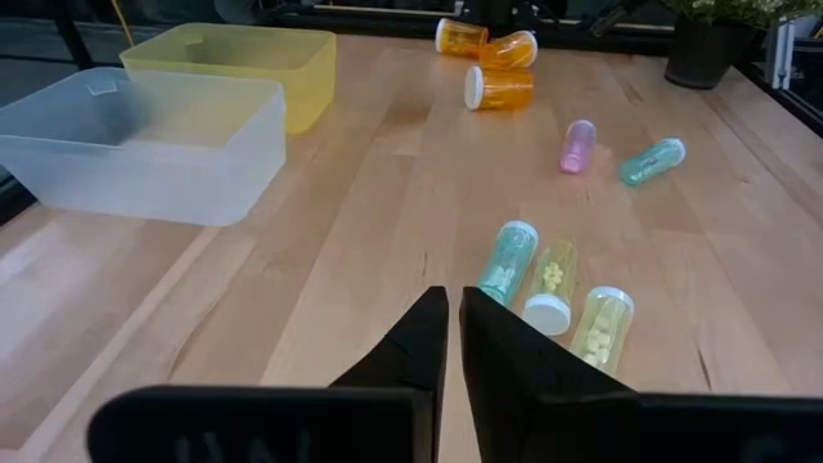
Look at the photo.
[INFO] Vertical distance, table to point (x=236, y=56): 40 mm.
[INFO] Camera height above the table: 208 mm.
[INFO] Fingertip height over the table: 122 mm.
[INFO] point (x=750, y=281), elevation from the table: 0 mm.
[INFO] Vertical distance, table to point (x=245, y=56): 41 mm.
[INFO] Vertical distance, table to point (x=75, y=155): 56 mm.
